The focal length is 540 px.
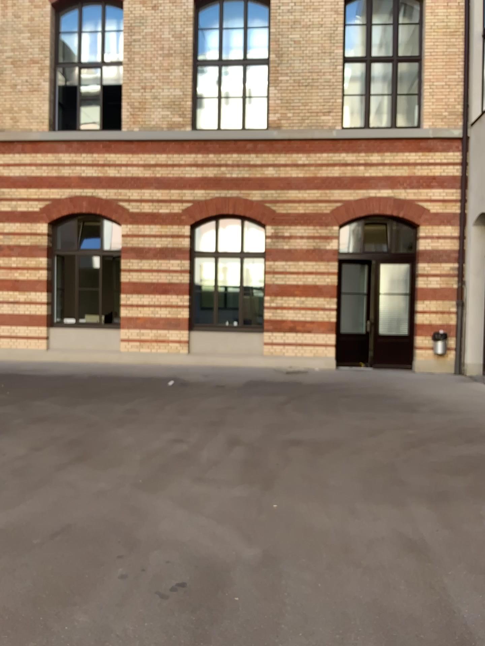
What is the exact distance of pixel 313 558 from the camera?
302 cm

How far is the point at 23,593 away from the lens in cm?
261

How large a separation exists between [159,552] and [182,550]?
0.13 meters

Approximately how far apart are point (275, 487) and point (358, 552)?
119cm

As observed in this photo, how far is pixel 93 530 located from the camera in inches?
133

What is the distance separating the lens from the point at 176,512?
12.1ft

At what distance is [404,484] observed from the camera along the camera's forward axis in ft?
14.0

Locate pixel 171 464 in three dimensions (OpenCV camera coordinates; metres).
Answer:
(-0.63, 1.26, 4.77)

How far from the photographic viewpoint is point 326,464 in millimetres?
4762

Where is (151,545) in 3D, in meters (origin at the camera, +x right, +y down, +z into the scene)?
(-0.54, 1.31, 3.16)

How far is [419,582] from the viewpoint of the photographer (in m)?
2.75

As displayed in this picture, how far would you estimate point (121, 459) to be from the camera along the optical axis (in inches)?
193

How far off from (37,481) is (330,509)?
7.63 ft

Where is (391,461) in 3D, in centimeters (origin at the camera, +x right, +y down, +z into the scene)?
(131, 125, 481)

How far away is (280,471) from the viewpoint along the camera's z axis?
15.0ft
